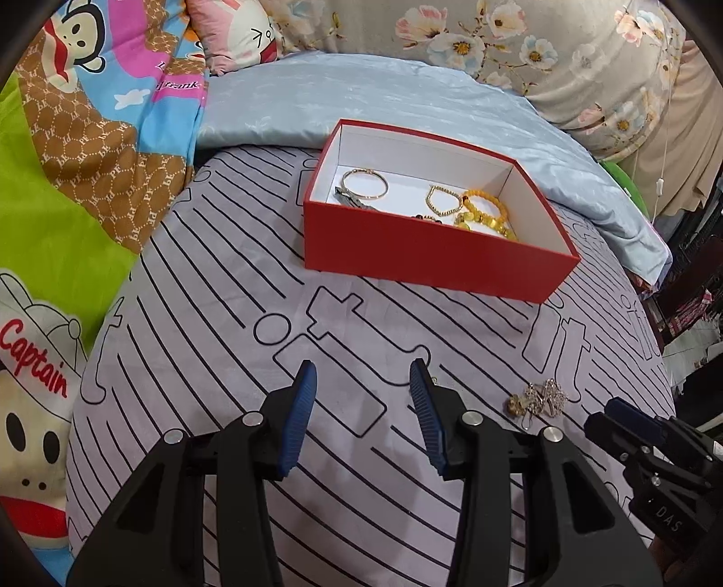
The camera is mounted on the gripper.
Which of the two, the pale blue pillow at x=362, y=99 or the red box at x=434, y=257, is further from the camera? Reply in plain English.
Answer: That's the pale blue pillow.
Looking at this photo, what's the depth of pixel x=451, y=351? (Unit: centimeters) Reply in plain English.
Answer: Estimated at 19.3 cm.
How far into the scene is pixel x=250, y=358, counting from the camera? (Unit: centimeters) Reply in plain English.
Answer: 16.8 cm, roughly.
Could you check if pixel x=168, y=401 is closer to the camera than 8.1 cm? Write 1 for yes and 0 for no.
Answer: 0
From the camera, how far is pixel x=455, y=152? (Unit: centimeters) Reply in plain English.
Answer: 29.5 cm, roughly.
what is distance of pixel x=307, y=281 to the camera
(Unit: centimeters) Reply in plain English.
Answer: About 21.1 cm from the camera.
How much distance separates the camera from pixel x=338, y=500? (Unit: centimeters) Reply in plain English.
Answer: Somewhere near 12.6 cm.
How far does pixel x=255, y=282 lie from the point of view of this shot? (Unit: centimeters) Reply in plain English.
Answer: It's about 20.3 cm away.
